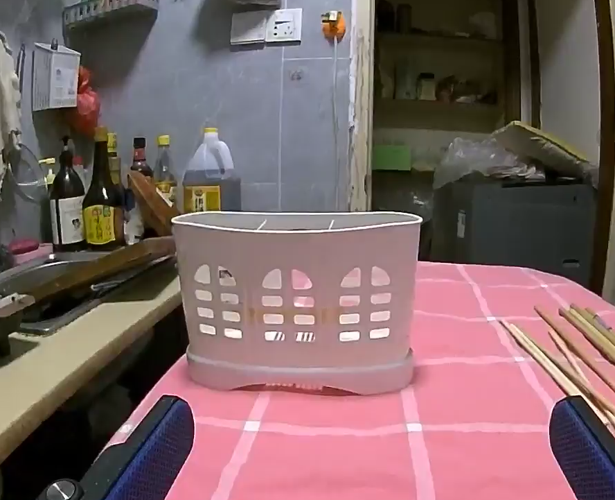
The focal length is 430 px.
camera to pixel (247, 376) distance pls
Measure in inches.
12.3 inches.
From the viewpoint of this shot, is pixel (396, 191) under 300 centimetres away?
Yep.
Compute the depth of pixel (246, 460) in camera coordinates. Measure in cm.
22.9 centimetres.
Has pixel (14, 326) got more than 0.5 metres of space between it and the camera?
Nope.
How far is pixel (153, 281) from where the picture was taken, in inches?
24.3 inches.
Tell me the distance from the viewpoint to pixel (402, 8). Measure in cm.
205.0 centimetres.
